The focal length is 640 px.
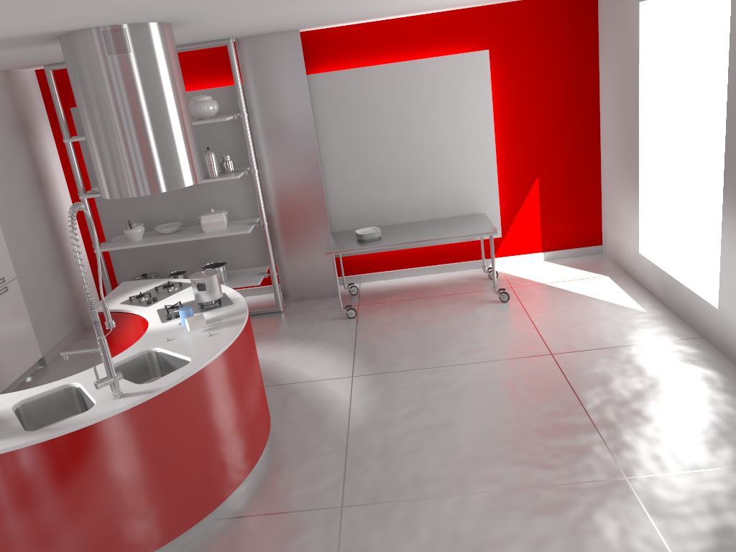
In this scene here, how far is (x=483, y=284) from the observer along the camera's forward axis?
637 cm

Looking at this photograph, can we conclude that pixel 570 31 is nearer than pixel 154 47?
No

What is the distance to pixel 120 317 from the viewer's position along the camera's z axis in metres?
4.32

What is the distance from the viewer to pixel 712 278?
4.95m

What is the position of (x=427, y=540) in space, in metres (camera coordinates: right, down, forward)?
(0.29, 1.28, 3.09)

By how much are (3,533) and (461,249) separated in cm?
497

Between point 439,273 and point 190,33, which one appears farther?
point 439,273

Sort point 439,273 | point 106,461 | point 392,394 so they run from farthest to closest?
point 439,273 → point 392,394 → point 106,461

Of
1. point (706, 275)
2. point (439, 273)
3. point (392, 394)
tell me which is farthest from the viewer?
point (439, 273)

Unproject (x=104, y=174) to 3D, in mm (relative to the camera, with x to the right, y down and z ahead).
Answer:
(-1572, -607, 3803)

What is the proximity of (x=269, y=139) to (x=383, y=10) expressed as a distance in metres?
1.71

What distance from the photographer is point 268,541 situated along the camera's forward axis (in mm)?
3232

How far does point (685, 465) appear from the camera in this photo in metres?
3.36

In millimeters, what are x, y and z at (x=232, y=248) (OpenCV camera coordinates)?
(-1385, -283, 6516)

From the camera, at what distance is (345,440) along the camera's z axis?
4018mm

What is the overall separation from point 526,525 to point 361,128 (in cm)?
409

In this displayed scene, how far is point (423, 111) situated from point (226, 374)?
3.59 metres

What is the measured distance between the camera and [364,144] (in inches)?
243

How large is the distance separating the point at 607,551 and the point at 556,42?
4.83 m

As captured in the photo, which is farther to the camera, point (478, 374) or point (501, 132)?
point (501, 132)

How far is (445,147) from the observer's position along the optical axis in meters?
6.16

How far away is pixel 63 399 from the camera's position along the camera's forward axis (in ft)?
10.7

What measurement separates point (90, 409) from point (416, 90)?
423 centimetres
